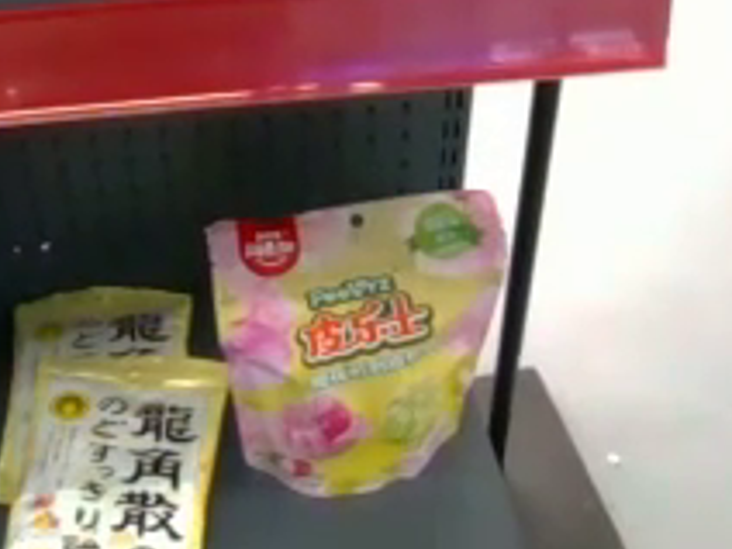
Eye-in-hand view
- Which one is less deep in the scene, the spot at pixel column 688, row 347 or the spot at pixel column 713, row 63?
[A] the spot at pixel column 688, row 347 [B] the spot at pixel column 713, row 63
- A
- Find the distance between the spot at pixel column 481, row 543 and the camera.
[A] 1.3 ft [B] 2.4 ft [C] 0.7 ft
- B
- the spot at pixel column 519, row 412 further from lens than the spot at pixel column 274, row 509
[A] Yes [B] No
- A
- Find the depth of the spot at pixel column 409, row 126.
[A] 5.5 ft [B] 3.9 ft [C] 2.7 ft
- C
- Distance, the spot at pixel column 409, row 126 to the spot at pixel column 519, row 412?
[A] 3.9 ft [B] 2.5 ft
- B
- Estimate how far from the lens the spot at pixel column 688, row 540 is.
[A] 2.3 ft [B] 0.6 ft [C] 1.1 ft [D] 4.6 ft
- D
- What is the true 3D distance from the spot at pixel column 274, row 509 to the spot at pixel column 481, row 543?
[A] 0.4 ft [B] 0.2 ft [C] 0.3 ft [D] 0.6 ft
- A
